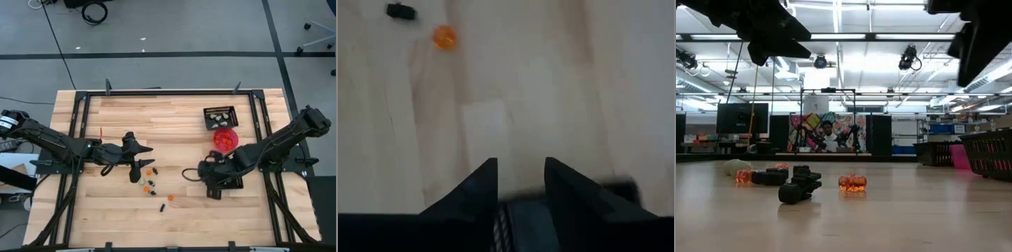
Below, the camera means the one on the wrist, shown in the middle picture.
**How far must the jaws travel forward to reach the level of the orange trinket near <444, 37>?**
around 154 mm

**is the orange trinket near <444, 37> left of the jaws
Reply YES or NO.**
YES

